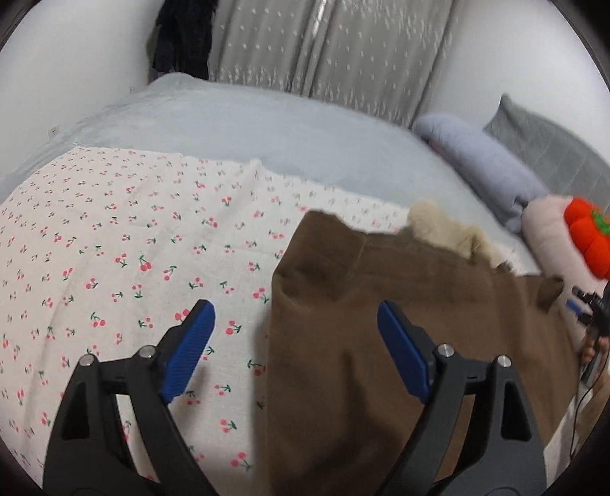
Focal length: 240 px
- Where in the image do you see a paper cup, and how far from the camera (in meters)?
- Not in frame
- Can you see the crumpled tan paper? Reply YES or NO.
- NO
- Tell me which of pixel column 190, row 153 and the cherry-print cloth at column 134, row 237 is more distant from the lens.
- Pixel column 190, row 153
